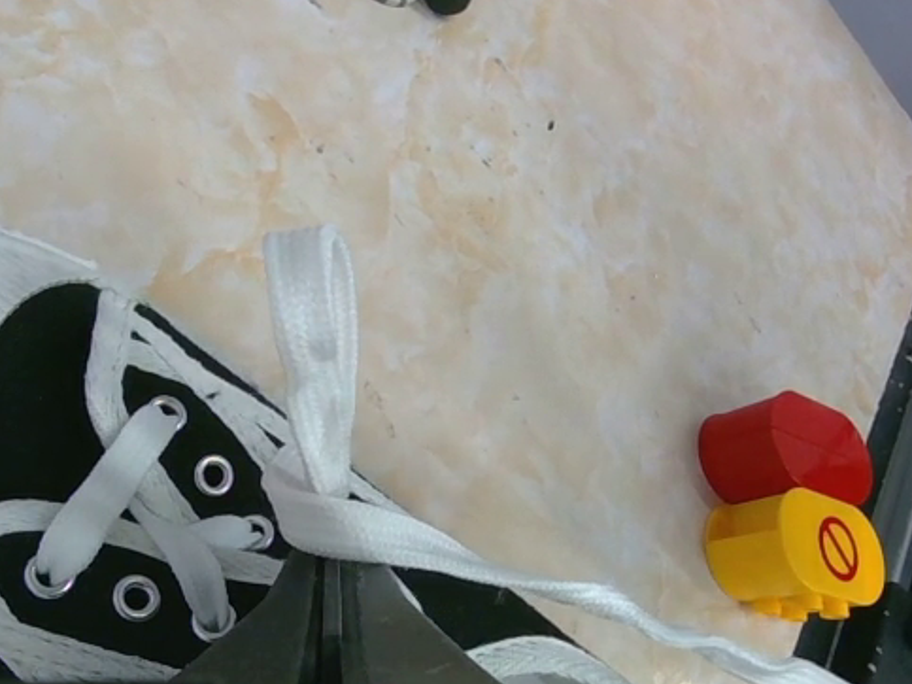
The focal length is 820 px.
Is the red plastic cylinder at column 776, row 444 less than 60 millimeters in width? True or false? -> true
Say right or left: which way should the red plastic cylinder at column 776, row 444 move to be centred horizontally in this photo? -> left
